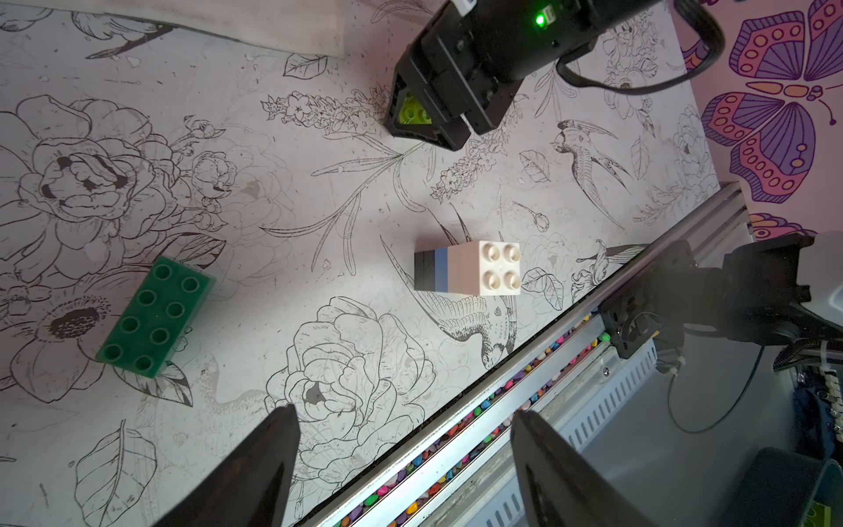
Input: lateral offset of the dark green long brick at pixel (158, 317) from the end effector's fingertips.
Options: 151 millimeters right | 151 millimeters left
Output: 151 millimeters left
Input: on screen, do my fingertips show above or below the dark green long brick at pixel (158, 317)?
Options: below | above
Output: below
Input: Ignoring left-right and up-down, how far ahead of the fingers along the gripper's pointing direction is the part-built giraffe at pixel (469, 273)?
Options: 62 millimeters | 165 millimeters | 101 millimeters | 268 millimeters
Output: 101 millimeters
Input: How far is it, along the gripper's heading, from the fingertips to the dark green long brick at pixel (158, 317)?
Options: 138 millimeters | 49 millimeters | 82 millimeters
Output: 82 millimeters
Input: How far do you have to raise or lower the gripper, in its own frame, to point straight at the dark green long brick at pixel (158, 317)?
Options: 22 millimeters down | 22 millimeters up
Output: 22 millimeters down
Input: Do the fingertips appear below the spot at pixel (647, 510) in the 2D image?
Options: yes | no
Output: no
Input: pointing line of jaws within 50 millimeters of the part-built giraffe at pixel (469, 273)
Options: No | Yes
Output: Yes
